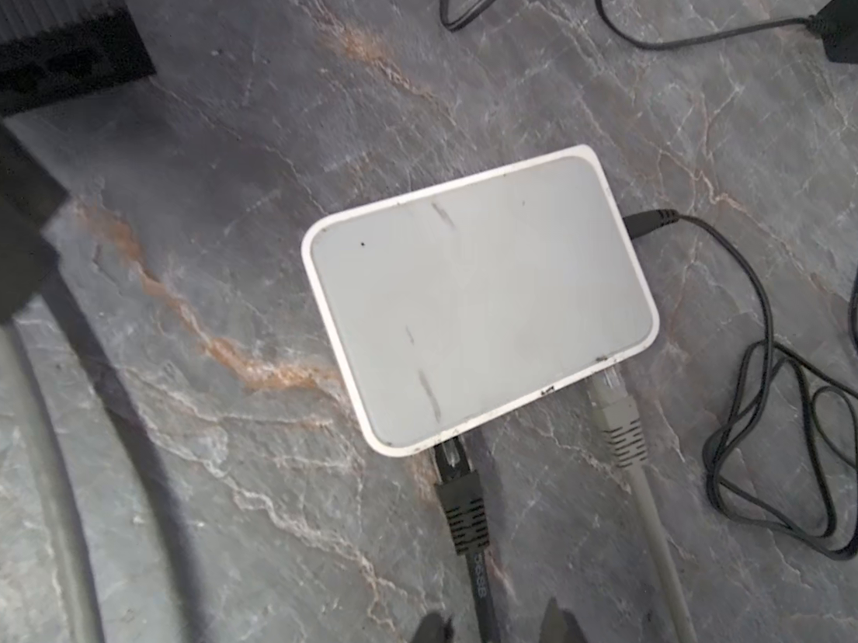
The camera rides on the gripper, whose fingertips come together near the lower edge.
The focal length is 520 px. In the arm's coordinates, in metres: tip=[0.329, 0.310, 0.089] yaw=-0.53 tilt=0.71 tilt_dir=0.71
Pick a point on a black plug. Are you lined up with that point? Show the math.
Black plug: pixel (459, 472)
Spot straight below the gripper: (425, 562)
Offset right in the image: about 0.007 m
Offset up in the image: about 0.026 m
Image right, in the arm's axes = (cos(yaw), sin(yaw)) = (cos(-0.53), sin(-0.53)) = (0.863, -0.506)
Image up, in the arm's axes = (-sin(yaw), cos(yaw)) = (0.506, 0.863)
Move = offset right * image right + offset up * image up = 0.007 * (0.863, -0.506) + 0.026 * (0.506, 0.863) = (0.019, 0.019) m
Target = tip + move = (0.329, 0.310) + (0.019, 0.019) = (0.348, 0.329) m
Distance to move = sqrt(0.019^2 + 0.019^2) = 0.027 m
Lined up (within 0.02 m)? 0.027 >= 0.02, so no
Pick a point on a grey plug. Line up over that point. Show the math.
Grey plug: pixel (614, 414)
Spot straight below the gripper: (425, 562)
Offset right in the image: about 0.060 m
Offset up in the image: about 0.043 m
Image right, in the arm's axes = (cos(yaw), sin(yaw)) = (cos(-0.53), sin(-0.53)) = (0.863, -0.506)
Image up, in the arm's axes = (-sin(yaw), cos(yaw)) = (0.506, 0.863)
Move = offset right * image right + offset up * image up = 0.060 * (0.863, -0.506) + 0.043 * (0.506, 0.863) = (0.074, 0.007) m
Target = tip + move = (0.329, 0.310) + (0.074, 0.007) = (0.403, 0.317) m
Distance to move = sqrt(0.074^2 + 0.007^2) = 0.074 m
Already lined up (within 0.02 m)? 0.074 >= 0.02, so no
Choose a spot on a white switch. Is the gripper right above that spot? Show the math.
White switch: pixel (482, 301)
Spot straight below the gripper: (425, 562)
Offset right in the image: about 0.012 m
Offset up in the image: about 0.074 m
Image right, in the arm's axes = (cos(yaw), sin(yaw)) = (cos(-0.53), sin(-0.53)) = (0.863, -0.506)
Image up, in the arm's axes = (-sin(yaw), cos(yaw)) = (0.506, 0.863)
Move = offset right * image right + offset up * image up = 0.012 * (0.863, -0.506) + 0.074 * (0.506, 0.863) = (0.048, 0.058) m
Target = tip + move = (0.329, 0.310) + (0.048, 0.058) = (0.377, 0.368) m
Distance to move = sqrt(0.048^2 + 0.058^2) = 0.075 m
Lined up (within 0.02 m)? 0.075 >= 0.02, so no
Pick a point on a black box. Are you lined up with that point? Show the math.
Black box: pixel (39, 2)
Spot straight below the gripper: (425, 562)
Offset right in the image: about -0.109 m
Offset up in the image: about 0.140 m
Image right, in the arm's axes = (cos(yaw), sin(yaw)) = (cos(-0.53), sin(-0.53)) = (0.863, -0.506)
Image up, in the arm's axes = (-sin(yaw), cos(yaw)) = (0.506, 0.863)
Move = offset right * image right + offset up * image up = -0.109 * (0.863, -0.506) + 0.140 * (0.506, 0.863) = (-0.023, 0.176) m
Target = tip + move = (0.329, 0.310) + (-0.023, 0.176) = (0.306, 0.486) m
Distance to move = sqrt((-0.023)^2 + 0.176^2) = 0.177 m
Lined up (within 0.02 m)? 0.177 >= 0.02, so no
